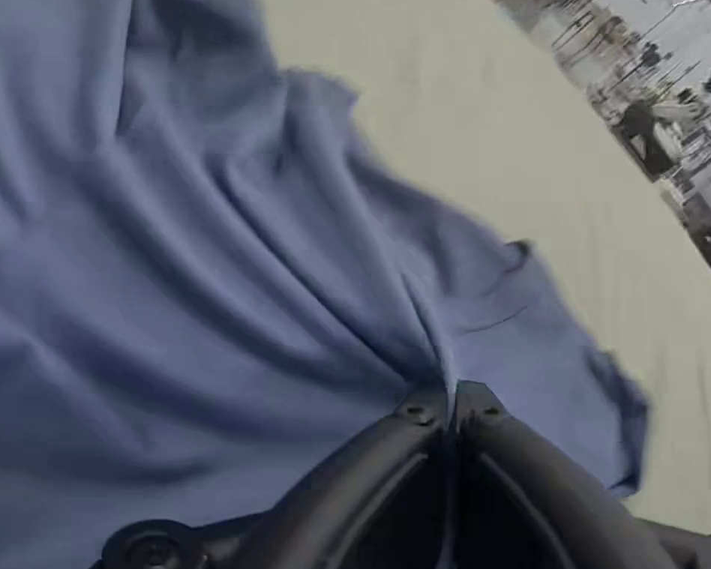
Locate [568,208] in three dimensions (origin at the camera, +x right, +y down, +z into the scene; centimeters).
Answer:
(22.0, -7.6, 39.8)

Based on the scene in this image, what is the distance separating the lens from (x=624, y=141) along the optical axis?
323.4 cm

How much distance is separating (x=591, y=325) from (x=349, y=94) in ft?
0.846

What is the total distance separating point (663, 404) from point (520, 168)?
268mm

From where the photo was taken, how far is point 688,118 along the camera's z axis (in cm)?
284.0

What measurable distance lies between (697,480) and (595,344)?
0.666 ft

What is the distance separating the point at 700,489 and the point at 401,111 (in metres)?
0.434

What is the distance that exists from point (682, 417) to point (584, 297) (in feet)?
0.576

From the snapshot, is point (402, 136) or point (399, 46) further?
point (399, 46)

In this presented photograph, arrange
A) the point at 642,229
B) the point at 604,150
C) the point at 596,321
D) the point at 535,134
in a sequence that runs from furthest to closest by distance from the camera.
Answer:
the point at 604,150, the point at 642,229, the point at 535,134, the point at 596,321

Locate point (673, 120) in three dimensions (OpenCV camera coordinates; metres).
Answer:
(2.906, -1.451, 2.948)

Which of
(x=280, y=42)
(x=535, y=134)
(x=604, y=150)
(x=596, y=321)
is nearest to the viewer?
(x=280, y=42)

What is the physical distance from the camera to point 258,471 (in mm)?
135

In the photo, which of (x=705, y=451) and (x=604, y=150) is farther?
(x=604, y=150)

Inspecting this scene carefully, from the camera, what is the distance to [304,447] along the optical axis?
14.5cm

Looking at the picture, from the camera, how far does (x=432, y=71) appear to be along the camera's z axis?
37.1 centimetres

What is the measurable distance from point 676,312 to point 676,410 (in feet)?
0.668

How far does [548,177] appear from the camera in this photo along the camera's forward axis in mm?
405

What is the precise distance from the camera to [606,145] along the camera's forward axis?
26.56 inches

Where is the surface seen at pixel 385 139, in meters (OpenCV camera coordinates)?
(0.018, -0.096, 0.272)

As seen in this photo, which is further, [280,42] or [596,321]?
[596,321]

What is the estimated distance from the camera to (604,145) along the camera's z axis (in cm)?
66.6

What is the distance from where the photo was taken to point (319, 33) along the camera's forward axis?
290 millimetres
